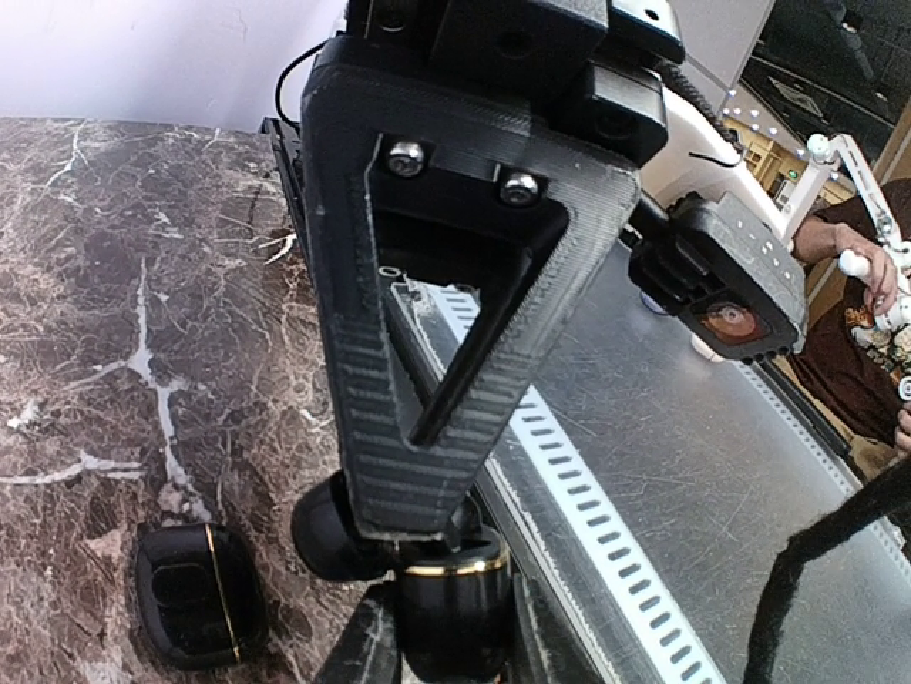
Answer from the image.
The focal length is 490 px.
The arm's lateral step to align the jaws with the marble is 0.139 m to the left.
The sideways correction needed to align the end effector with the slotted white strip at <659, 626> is 0.105 m to the right.
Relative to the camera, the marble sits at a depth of 0.212 m.
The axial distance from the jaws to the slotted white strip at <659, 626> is 0.064 m.
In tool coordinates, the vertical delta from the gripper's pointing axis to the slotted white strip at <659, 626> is 0.124 m down.
